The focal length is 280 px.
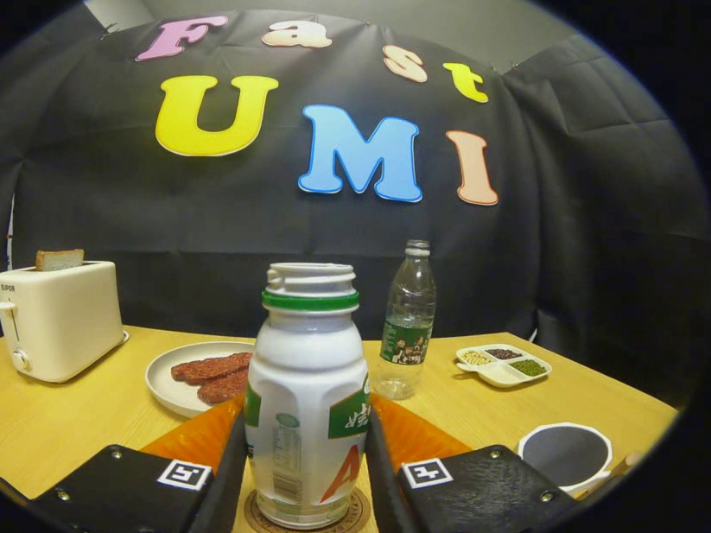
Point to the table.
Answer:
[35, 421]

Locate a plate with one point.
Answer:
[182, 387]

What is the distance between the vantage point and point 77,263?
28.9 cm

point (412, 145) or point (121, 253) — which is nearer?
point (121, 253)

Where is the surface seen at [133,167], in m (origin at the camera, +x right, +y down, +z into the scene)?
(-0.516, -0.294, 0.488)

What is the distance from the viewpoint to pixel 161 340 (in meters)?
0.410

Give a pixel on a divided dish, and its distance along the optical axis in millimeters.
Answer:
(504,365), 400 millimeters

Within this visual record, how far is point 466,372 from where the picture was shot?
0.393 metres

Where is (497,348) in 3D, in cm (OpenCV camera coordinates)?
(29.3, 18.0, 50.2)

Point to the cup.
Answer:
(564, 457)

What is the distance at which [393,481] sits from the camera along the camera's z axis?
63 mm

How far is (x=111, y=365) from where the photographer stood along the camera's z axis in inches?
10.73

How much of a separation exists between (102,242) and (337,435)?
2.337ft

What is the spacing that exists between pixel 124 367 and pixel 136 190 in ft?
1.558

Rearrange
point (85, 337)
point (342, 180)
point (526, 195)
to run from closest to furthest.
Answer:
point (85, 337) < point (342, 180) < point (526, 195)

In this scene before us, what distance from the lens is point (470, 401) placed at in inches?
11.80

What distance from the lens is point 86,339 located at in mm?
250

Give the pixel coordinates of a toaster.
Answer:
[57,318]

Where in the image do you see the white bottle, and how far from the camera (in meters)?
(307, 412), 0.087 meters

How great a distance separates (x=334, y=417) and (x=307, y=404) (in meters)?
0.013

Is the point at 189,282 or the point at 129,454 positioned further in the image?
the point at 189,282

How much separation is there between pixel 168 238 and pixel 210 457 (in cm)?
61.9

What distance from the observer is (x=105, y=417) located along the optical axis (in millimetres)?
160
